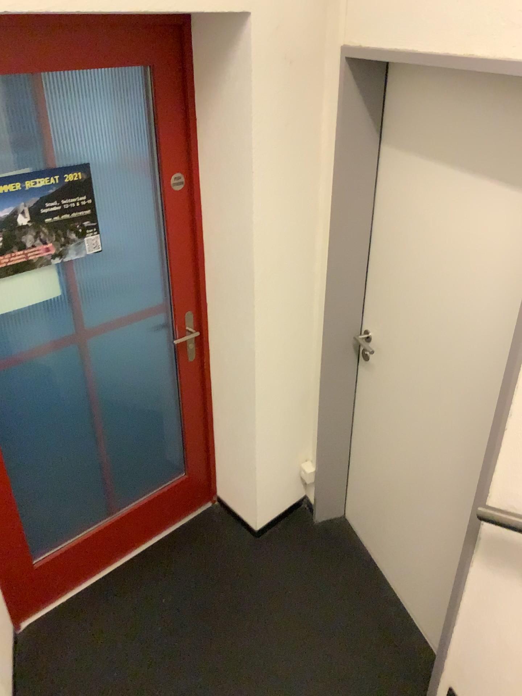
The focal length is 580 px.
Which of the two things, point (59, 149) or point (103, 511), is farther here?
point (103, 511)

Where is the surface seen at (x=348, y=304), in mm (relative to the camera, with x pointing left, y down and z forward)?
(-340, -139, 2229)

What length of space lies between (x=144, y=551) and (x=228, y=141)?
1.81m

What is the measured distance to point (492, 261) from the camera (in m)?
1.53

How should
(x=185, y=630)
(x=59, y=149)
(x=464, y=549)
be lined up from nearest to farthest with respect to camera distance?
1. (x=464, y=549)
2. (x=59, y=149)
3. (x=185, y=630)

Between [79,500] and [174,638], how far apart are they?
0.66 m

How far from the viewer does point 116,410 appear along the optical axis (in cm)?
231

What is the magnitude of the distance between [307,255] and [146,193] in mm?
635

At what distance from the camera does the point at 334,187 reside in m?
2.00

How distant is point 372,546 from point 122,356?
1372 mm

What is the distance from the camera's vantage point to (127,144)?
2023mm

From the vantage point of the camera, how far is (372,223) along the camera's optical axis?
6.82 ft

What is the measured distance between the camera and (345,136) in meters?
1.91

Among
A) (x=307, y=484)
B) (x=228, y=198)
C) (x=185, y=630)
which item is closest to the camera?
(x=228, y=198)

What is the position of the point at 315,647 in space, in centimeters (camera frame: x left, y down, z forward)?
(-21, 117, 220)

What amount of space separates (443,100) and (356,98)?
0.34 metres

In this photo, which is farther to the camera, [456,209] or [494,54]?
[456,209]

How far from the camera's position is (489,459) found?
4.83 feet

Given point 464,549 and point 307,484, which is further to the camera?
point 307,484

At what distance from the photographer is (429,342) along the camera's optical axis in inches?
73.5

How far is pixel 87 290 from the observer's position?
6.61ft

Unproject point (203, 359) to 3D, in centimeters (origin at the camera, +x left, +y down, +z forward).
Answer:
(23, 8, 241)

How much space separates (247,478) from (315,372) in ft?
1.83
